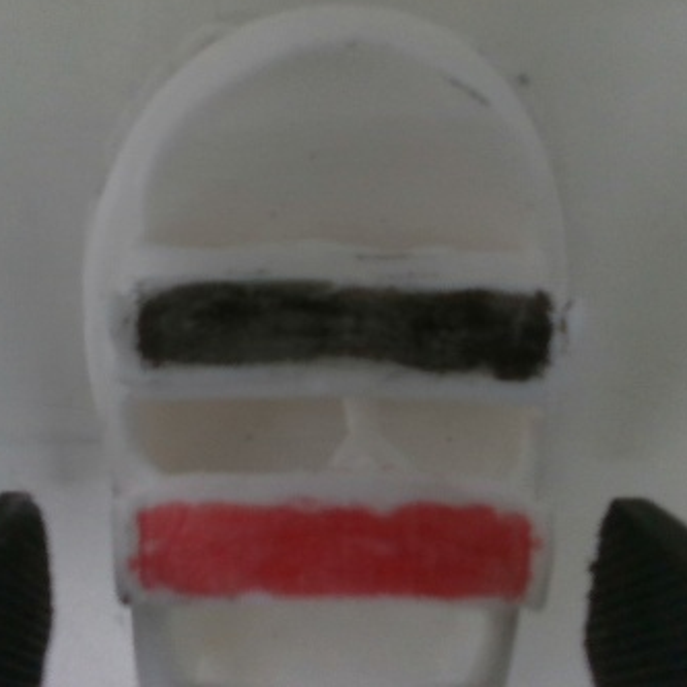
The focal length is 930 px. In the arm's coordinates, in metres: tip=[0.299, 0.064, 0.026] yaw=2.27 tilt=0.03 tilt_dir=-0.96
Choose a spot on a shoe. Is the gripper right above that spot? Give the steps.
Shoe: pixel (329, 399)
Where the gripper would land: (322, 562)
Offset right in the picture ≈ 0.001 m
Offset up in the picture ≈ 0.024 m
Picture right, in the arm's axes = (cos(yaw), sin(yaw)) = (cos(2.27), sin(2.27)) = (-0.644, 0.765)
Picture up, in the arm's axes = (-sin(yaw), cos(yaw)) = (-0.765, -0.644)
Move = offset right × picture right + offset up × picture up = 0.001 × (-0.644, 0.765) + 0.024 × (-0.765, -0.644) = (-0.019, -0.015) m
Target = tip + move = (0.299, 0.064) + (-0.019, -0.015) = (0.280, 0.049) m
Length of the move = √((-0.019)² + (-0.015)²) = 0.024 m
Lined up (within 0.02 m)? 0.024 ≥ 0.02, so no
